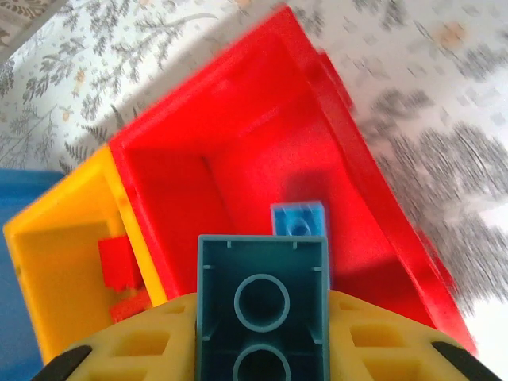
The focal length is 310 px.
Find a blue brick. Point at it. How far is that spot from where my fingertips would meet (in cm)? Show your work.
Where the fingertips would meet: pixel (260, 308), depth ≈ 9.3 cm
Blue brick: pixel (262, 329), depth ≈ 6.9 cm
Forward = object depth - fingertip depth = 6.9 - 9.3 = -2.4 cm
Right of the fingertips ≈ 0.0 cm
Down from the fingertips ≈ -0.5 cm
Total distance = √(forward² + right² + down²) = √((-2.4)² + 0.0² + (-0.5)²) = 2.5 cm
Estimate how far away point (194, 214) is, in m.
0.203
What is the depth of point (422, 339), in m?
0.064
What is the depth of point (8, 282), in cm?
23.7
